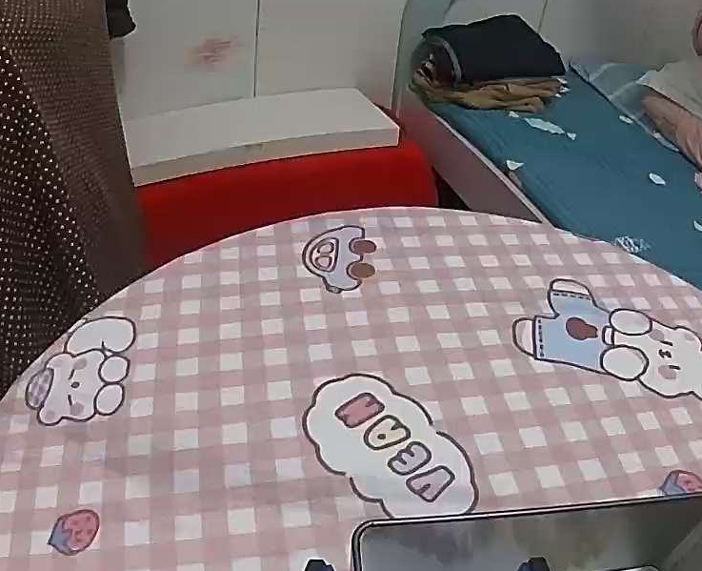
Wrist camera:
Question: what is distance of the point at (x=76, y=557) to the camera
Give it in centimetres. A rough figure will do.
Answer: 22cm

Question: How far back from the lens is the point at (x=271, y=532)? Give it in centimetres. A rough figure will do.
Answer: 24cm

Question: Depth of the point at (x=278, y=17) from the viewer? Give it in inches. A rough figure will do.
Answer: 54in

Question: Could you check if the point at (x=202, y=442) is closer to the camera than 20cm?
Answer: nope

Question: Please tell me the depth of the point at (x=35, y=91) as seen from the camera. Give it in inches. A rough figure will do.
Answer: 25in

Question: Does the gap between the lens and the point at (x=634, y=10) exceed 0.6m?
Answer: yep

